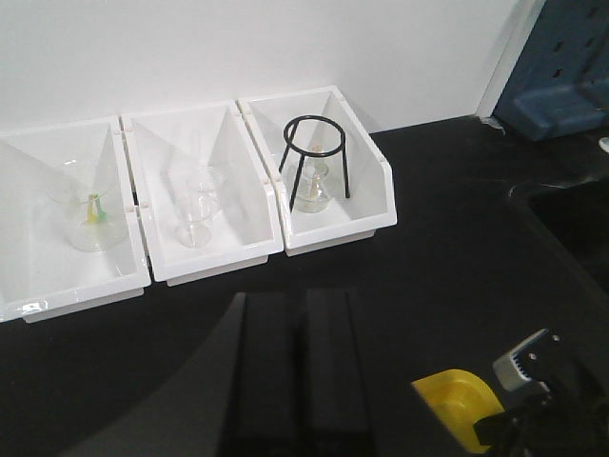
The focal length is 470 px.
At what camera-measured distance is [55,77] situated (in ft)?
1.840

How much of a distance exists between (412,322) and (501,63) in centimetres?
49.0

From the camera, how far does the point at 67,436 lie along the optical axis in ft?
1.539

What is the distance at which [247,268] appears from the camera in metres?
0.614

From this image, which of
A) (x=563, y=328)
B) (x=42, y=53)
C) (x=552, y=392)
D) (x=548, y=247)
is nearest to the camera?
(x=552, y=392)

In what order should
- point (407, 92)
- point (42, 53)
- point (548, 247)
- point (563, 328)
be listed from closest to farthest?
1. point (42, 53)
2. point (563, 328)
3. point (548, 247)
4. point (407, 92)

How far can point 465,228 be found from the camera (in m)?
0.694

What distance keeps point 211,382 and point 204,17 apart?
22.18 inches

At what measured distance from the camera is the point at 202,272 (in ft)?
1.915

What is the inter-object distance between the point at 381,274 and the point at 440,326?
97mm

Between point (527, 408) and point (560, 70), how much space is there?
693 mm

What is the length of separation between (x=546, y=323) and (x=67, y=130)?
0.656 m

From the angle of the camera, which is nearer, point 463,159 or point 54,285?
point 54,285

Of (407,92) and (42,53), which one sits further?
(407,92)

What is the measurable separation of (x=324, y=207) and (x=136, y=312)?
29.0 cm

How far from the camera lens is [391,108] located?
0.798 meters

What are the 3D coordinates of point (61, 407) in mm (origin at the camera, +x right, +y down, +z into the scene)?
(-242, 206, 488)

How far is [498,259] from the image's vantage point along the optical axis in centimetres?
66.0

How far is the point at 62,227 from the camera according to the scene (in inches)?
24.53

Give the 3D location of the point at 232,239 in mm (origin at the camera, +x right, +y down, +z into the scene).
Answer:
(-86, 43, 638)

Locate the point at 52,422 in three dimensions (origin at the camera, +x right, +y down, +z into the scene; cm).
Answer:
(-24.6, 21.7, 47.7)

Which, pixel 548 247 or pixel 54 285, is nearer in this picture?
pixel 54 285

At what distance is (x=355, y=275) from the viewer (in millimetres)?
623
